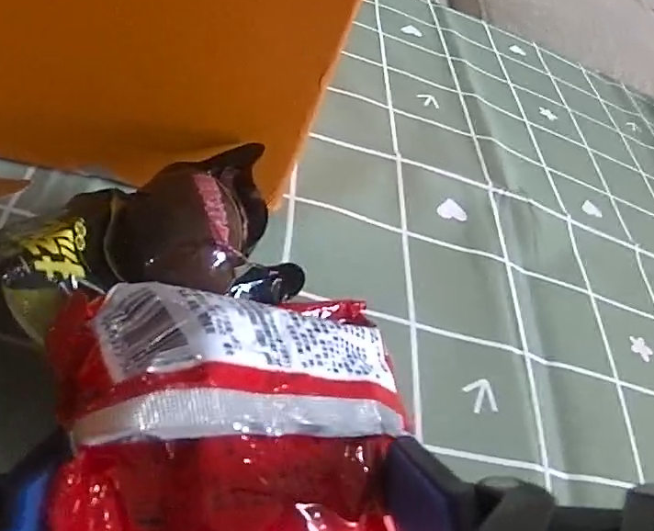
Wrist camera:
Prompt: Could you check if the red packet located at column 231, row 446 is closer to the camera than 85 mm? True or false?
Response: False.

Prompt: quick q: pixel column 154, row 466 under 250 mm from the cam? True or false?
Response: True.

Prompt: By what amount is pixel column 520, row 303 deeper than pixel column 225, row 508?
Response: Approx. 156 mm.

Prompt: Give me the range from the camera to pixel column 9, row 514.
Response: Approx. 88 mm.

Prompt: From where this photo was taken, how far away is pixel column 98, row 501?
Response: Approx. 109 mm.

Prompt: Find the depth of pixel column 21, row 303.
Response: Approx. 147 mm.

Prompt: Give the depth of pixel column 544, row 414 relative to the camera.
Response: Approx. 230 mm.

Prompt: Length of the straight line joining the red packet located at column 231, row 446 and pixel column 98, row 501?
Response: Approx. 26 mm.

